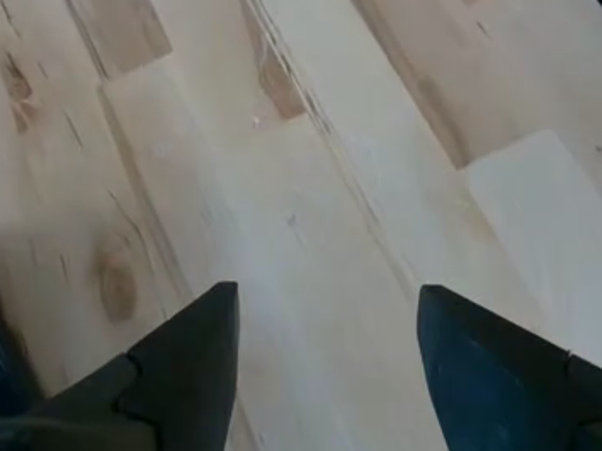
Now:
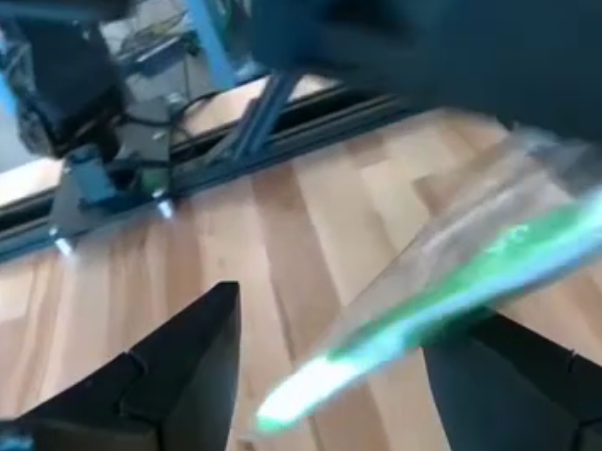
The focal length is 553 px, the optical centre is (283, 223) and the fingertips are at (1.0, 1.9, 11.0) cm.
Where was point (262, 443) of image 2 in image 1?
[28, 60]
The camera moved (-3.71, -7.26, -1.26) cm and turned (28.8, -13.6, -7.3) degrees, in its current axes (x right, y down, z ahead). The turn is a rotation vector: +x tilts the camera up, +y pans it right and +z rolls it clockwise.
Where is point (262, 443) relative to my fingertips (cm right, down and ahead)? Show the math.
Same point in image 1: (28, 60)
Lens distortion: small
Without the rotation = (28, 60) rotated by (-28.8, 13.6, 7.3) degrees = (183, 326)
Shift in y = 326 - 443 = -117 px
Pixels from centre = 326 - 223 = 103 px
Depth = (focal length * move down - pixels from centre * move ahead) / shift = (553 * (-7.26) - 103 * (-1.26)) / (-117) = (-4014.78 - (-129.78)) / (-117) = -3885 / (-117) = 33.2 cm
Right of the camera = (x - centre x) * depth / focal length = (262 - 283) * 33.2 / 553 = -1.3 cm
Down from the camera = (y - centre y) * depth / focal length = (443 - 223) * 33.2 / 553 = 13.2 cm
From the fingertips = (right, down, depth) - fingertips = (-1.3, 13.2, 33.2) - (1.0, 1.9, 11.0) = (-2.3, 11.3, 22.2) cm
Would the fingertips close on that exact spot? no
